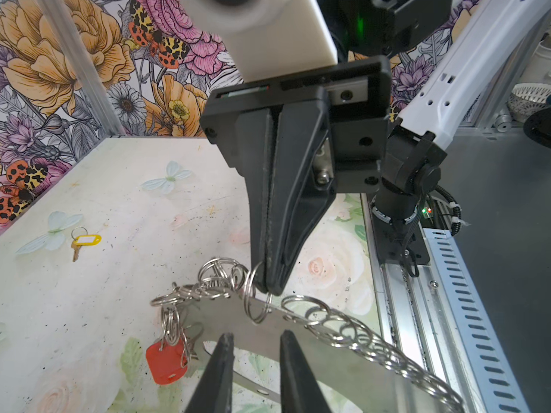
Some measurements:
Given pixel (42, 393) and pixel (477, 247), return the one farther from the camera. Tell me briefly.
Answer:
Pixel (477, 247), I'd say.
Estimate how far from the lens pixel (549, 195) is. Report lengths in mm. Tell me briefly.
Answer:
Estimated at 475 millimeters.
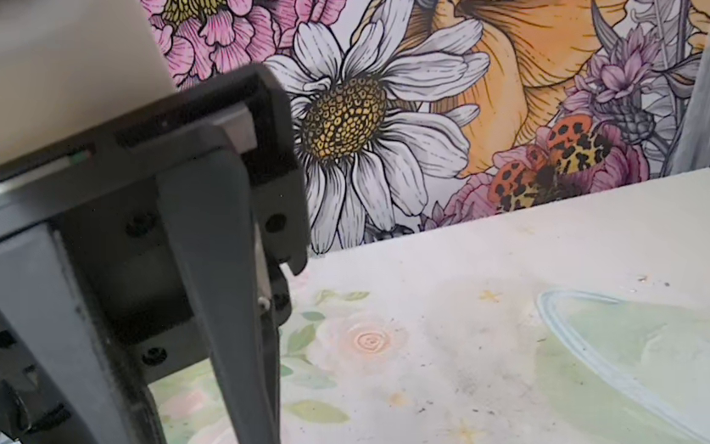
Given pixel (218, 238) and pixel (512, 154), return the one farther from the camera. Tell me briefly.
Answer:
Pixel (512, 154), I'd say.
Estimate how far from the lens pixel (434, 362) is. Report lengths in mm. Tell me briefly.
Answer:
Estimated at 522 millimeters.
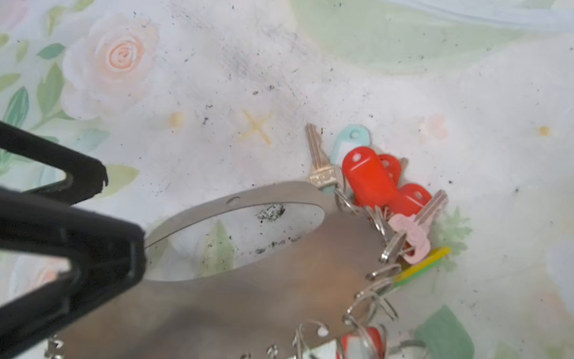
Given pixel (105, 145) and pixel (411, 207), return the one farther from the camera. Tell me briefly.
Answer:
Pixel (105, 145), I'd say.
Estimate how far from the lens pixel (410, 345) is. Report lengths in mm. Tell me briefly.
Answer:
Estimated at 163 millimeters.
